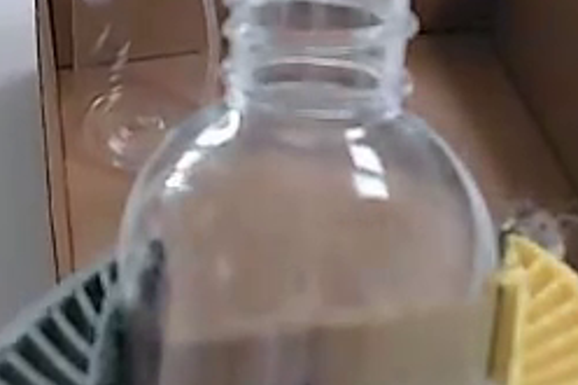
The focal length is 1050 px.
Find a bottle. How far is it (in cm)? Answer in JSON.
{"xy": [306, 248], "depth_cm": 11.0}
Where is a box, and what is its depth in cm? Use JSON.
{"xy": [527, 80], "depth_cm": 42.3}
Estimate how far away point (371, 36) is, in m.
0.12
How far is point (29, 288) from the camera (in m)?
0.33
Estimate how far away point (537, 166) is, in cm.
40.3
